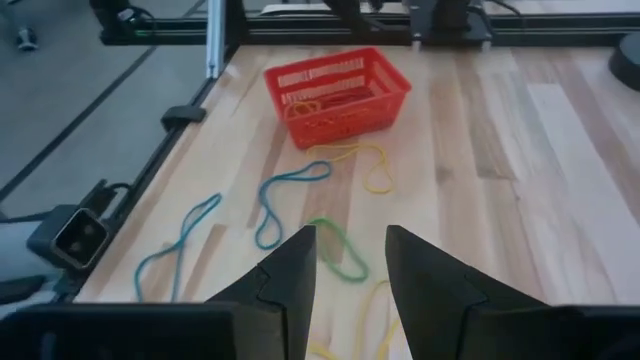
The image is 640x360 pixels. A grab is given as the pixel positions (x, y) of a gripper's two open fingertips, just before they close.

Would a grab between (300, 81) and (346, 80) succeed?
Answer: No

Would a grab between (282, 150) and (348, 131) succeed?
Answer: No

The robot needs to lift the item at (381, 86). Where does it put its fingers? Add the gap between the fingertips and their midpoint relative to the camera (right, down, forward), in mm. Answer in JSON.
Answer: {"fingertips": [[269, 117], [326, 103]], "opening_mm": 78, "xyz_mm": [-31, -95, 428]}

